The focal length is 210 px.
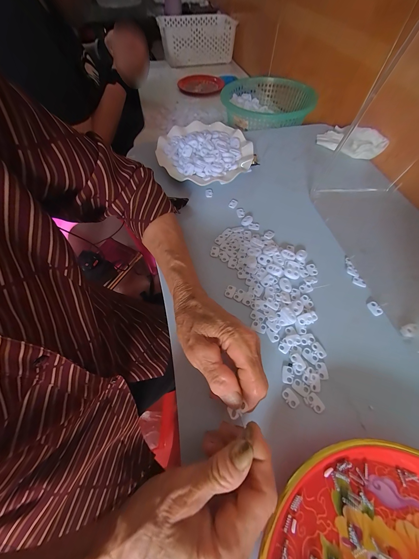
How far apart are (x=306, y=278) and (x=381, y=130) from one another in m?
0.345

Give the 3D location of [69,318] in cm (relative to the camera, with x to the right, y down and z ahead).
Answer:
(-17.3, 4.8, 26.2)

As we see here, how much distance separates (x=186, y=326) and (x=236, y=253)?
0.164 meters

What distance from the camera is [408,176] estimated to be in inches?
16.01

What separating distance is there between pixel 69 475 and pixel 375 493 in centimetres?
36.2

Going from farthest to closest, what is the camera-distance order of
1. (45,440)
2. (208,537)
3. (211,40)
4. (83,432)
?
(211,40)
(83,432)
(45,440)
(208,537)

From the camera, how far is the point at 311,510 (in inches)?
7.09

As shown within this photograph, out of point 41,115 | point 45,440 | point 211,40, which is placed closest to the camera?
point 41,115

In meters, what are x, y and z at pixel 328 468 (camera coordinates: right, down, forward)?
(0.109, 0.172, 0.192)

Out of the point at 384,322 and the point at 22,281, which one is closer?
the point at 22,281

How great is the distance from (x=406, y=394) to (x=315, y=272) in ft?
0.543

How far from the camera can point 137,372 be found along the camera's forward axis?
375mm

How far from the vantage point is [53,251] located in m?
0.228

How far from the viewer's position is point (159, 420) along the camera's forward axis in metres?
0.792

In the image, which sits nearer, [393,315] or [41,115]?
[41,115]

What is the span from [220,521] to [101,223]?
1.256 m

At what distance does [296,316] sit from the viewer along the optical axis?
26.7 centimetres

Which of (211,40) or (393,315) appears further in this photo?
(211,40)

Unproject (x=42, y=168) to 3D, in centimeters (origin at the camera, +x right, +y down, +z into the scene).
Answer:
(-15.5, -10.3, 19.7)

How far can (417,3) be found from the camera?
289mm

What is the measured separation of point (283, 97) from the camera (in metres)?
0.652

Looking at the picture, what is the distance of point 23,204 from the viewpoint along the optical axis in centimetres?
19.0

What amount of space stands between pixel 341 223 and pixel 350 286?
0.368 feet
